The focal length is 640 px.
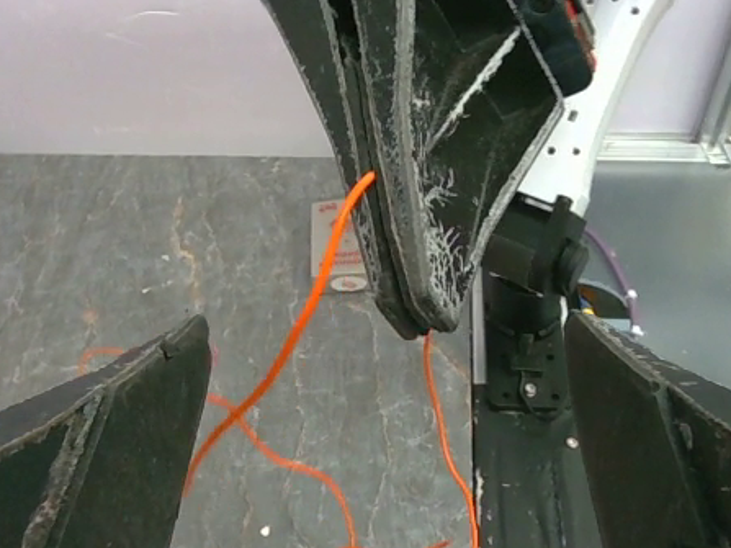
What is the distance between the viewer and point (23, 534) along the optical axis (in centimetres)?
7.8

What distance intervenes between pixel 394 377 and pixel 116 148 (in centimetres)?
54.1

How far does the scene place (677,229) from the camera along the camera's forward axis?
2.163 ft

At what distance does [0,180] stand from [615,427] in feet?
2.82

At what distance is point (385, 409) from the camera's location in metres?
0.54

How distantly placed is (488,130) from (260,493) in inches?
15.96

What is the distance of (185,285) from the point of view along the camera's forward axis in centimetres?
65.3

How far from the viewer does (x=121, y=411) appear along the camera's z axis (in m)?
0.10

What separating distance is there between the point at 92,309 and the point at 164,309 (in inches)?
2.84

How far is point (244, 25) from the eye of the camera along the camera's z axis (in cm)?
73.1

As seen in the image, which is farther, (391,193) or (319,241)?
(319,241)

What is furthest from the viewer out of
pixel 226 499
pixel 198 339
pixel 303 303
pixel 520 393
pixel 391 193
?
pixel 303 303

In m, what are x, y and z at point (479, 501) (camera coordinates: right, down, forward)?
(0.085, 0.168, 0.476)

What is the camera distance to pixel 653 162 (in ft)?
2.44

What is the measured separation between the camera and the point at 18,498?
7.7cm

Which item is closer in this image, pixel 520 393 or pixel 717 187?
pixel 520 393

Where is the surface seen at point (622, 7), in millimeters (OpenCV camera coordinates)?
(182, -189, 438)

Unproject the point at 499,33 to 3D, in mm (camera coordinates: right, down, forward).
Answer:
(33, -60, 155)

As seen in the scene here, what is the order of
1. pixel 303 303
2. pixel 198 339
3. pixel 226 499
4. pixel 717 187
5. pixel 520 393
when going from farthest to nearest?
pixel 717 187
pixel 303 303
pixel 520 393
pixel 226 499
pixel 198 339

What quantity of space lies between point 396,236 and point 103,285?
0.60 metres

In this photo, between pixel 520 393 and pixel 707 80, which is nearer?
pixel 520 393

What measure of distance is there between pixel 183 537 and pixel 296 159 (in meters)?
0.46

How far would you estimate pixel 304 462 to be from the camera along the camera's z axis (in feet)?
1.67
